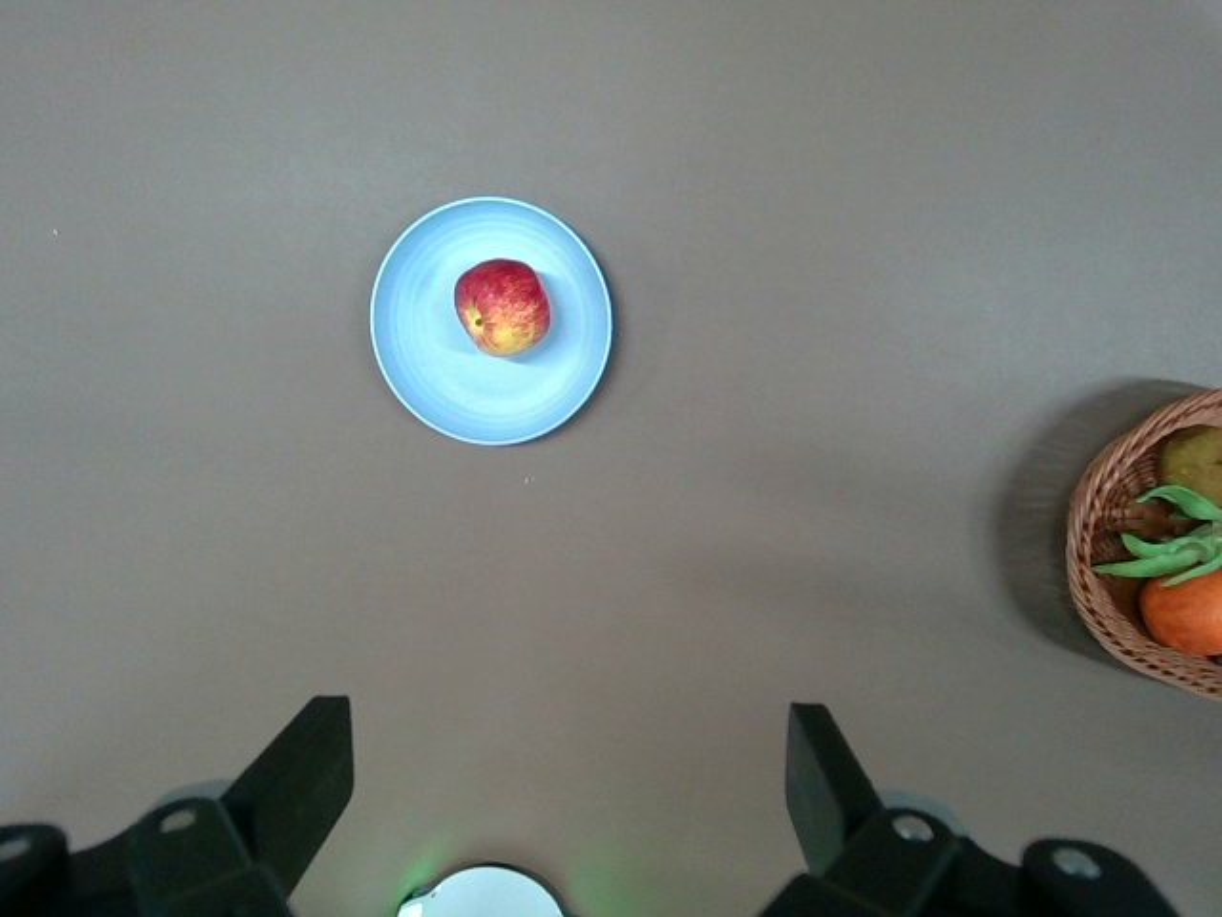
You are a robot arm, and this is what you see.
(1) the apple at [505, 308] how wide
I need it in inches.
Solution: 2.6 in.
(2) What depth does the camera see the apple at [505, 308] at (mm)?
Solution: 549 mm.
